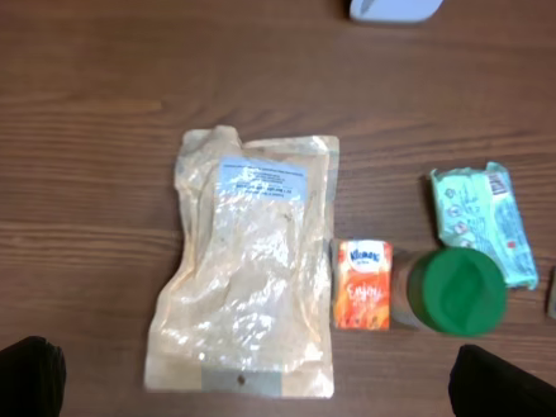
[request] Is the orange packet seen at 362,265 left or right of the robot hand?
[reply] right
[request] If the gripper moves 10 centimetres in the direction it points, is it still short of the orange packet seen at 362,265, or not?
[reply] Yep
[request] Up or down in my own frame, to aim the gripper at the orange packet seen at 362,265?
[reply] Down
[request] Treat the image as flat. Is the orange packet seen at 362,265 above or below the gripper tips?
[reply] Above
